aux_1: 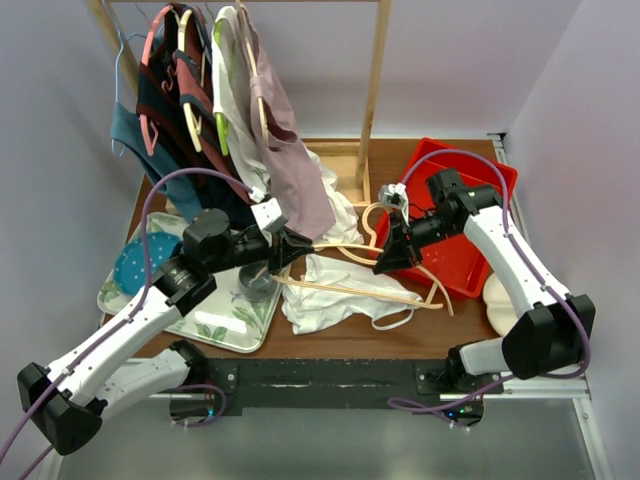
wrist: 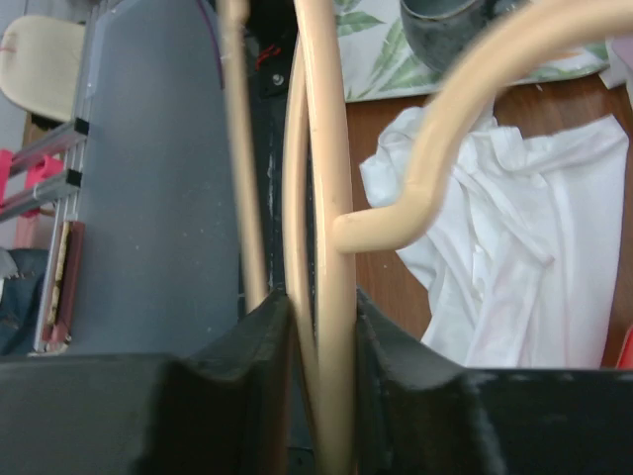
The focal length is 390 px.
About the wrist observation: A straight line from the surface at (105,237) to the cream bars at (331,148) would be 0.647 meters long.
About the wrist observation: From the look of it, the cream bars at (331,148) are 0.101 meters from the camera.
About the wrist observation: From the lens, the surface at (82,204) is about 0.702 meters away.
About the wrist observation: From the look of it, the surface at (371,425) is 0.080 meters from the camera.
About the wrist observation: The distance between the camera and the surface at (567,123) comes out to 0.320 meters.
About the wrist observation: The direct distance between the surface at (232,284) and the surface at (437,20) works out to 0.341 meters.
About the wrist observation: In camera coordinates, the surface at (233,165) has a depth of 0.511 meters.
